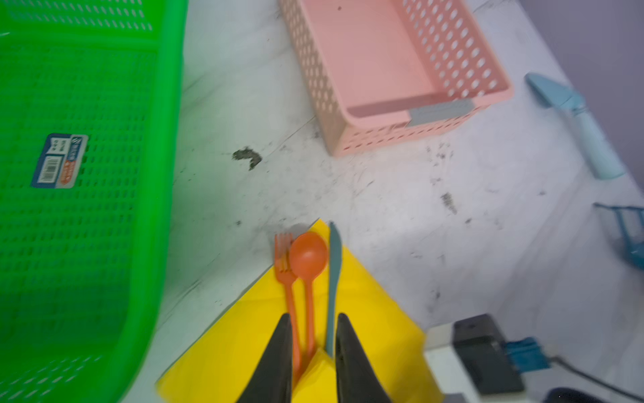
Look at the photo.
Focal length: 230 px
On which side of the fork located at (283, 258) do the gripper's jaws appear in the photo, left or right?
right
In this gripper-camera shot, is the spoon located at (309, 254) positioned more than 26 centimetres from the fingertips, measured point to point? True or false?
false
